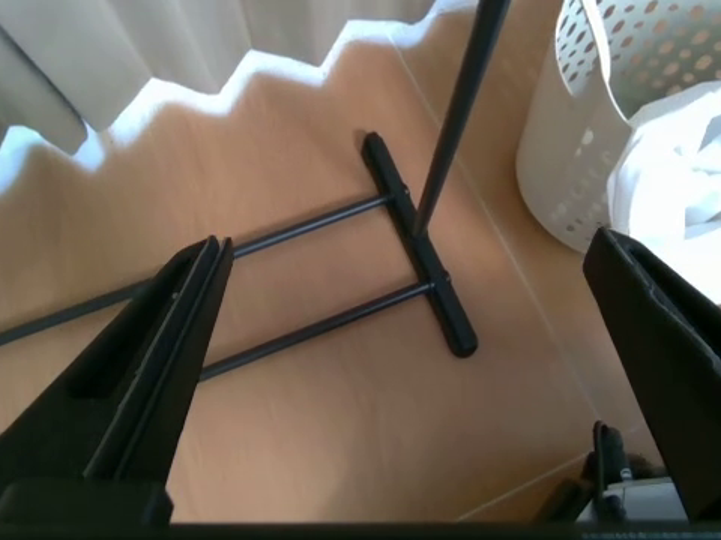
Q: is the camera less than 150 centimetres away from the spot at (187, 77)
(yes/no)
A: yes
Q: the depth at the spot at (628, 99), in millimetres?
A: ~868 millimetres
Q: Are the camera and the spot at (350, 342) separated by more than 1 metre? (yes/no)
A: no
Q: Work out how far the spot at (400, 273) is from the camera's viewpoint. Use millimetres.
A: ~809 millimetres
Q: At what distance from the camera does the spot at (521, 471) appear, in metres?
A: ~0.718 metres
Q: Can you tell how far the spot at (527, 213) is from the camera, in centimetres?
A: ~84.9 centimetres
